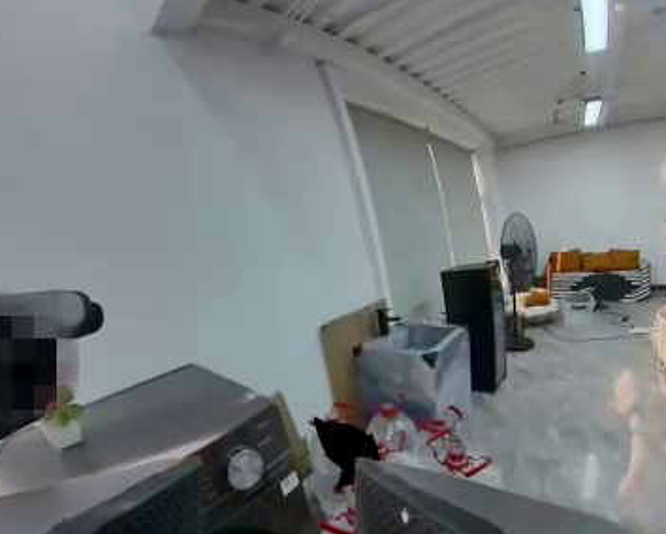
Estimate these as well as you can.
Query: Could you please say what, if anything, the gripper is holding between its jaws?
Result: Nothing
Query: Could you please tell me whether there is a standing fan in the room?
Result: Yes, there is.
Query: I'd like to know which is nearer the camera: the dial at (245, 469) or the surface at (448, 380).
Result: Checking the dial at (245, 469) against the surface at (448, 380), the one with less depth is the dial at (245, 469).
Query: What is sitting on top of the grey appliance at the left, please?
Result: A small potted plant
